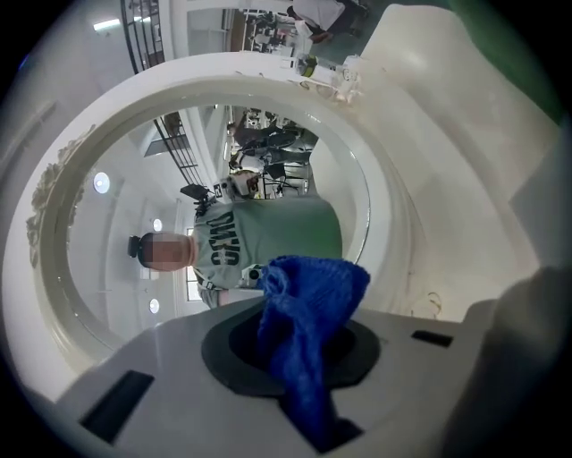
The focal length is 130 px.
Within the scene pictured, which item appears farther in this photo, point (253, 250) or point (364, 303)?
point (253, 250)

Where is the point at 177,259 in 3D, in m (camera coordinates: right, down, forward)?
(-0.480, 0.143, 0.498)

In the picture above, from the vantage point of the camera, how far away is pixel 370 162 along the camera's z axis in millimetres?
185

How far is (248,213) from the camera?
55.9 centimetres

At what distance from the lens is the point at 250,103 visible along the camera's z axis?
23.8cm

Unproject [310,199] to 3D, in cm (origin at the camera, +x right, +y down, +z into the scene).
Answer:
(12.1, -13.5, 64.4)

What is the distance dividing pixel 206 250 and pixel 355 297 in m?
0.590

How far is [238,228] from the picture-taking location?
0.537 meters

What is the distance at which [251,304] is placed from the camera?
89mm

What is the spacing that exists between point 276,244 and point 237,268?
0.181 metres

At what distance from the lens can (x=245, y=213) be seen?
558 mm

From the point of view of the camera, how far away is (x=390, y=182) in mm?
164

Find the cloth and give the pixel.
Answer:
(307, 331)

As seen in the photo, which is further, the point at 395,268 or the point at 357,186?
the point at 357,186

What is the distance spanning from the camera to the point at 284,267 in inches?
3.88

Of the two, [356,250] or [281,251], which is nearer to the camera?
[356,250]

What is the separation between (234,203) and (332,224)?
443mm

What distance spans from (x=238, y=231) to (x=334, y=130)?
47.2 centimetres
